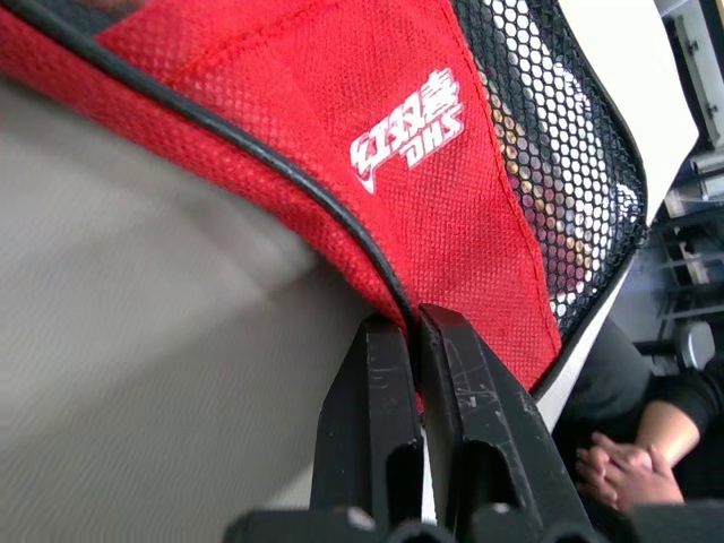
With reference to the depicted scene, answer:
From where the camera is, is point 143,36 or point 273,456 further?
point 273,456

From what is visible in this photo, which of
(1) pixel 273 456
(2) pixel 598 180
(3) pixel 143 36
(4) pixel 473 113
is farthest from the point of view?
(2) pixel 598 180

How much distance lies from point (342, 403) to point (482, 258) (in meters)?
0.066

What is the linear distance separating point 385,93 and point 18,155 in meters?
0.072

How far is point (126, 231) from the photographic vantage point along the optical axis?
7.8 centimetres

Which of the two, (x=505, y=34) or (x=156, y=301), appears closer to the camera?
(x=156, y=301)

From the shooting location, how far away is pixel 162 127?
6.4 cm

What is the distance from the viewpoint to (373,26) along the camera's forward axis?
0.332 feet

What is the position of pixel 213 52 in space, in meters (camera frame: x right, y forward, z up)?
(-0.024, 0.071, 0.036)

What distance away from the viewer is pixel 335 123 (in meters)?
0.094

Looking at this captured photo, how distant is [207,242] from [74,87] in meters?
0.034

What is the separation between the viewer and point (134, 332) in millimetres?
77

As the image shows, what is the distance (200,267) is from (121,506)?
4.2cm

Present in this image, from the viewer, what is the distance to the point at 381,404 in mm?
65

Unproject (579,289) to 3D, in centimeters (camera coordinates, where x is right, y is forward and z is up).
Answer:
(7.3, 14.7, -0.4)

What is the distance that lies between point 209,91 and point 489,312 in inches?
3.38

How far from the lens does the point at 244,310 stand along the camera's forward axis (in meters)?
0.090

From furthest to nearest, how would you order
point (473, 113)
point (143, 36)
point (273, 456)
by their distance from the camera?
point (473, 113)
point (273, 456)
point (143, 36)

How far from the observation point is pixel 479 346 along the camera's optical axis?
3.00 inches

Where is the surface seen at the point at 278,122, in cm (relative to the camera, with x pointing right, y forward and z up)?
(-1.3, 7.3, 2.5)

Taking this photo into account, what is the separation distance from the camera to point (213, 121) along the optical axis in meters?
0.065

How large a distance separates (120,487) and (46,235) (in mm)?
43

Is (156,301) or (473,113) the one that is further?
(473,113)
